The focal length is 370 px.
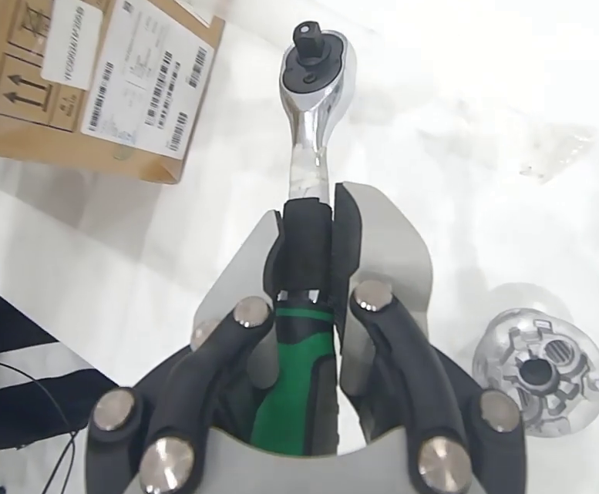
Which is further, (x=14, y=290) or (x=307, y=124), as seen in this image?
(x=14, y=290)

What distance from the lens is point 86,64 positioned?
22.1cm

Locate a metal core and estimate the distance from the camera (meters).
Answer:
[540, 376], 0.176 meters

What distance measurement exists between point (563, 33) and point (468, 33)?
5.7cm

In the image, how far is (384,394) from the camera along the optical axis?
0.078 metres

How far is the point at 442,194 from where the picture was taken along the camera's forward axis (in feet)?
0.782

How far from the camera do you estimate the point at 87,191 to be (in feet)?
1.272

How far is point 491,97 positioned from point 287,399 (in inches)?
8.56

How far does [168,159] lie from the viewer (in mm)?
316

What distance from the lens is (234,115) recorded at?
309 mm

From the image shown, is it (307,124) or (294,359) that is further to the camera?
(307,124)

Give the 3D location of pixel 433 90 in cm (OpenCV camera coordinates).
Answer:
(9.0, -10.2, 23.5)

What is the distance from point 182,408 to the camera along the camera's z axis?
0.069 meters

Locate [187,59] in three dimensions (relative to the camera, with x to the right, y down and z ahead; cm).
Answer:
(-9.2, -14.7, 28.8)

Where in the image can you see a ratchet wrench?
(311, 95)

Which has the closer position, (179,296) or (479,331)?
(479,331)

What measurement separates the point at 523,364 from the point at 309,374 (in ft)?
0.430

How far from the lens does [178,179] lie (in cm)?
33.6

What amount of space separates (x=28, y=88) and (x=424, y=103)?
23.8 cm
